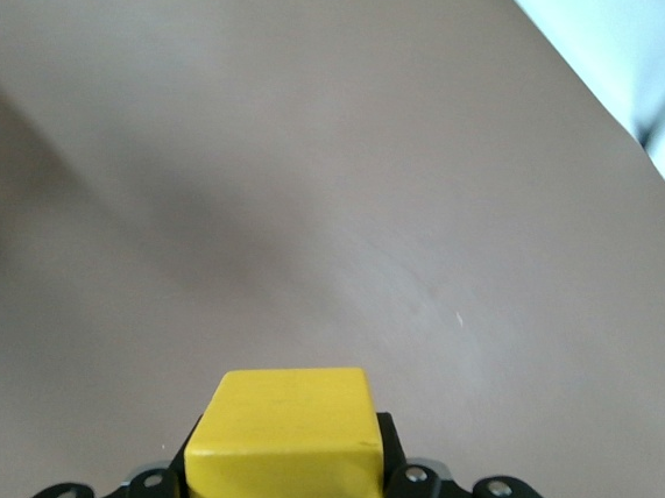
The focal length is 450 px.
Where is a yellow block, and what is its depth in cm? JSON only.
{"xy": [284, 446], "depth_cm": 11.2}
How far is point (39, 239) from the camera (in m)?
0.37
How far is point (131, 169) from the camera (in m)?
0.37
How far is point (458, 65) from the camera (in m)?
0.37
